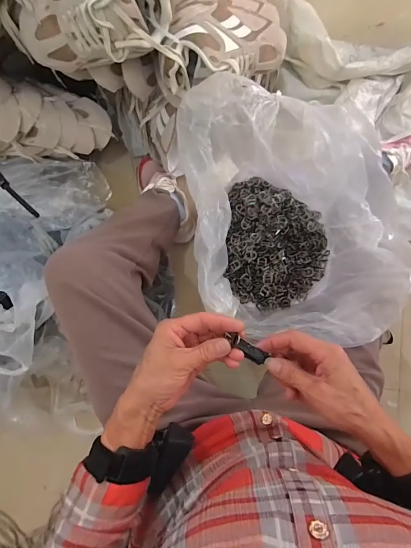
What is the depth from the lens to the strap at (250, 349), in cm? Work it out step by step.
Opposite edges: (225, 336), (266, 361)
Physical size across the view ≈ 4.9 cm
Size in pixels = √((266 - 225)² + (361 - 336)²) = 48 px
Focal length ≈ 330 px
Distance from the camera = focal length · physical size / size in pixels = 330 · 4.9 / 48 = 33.7 cm
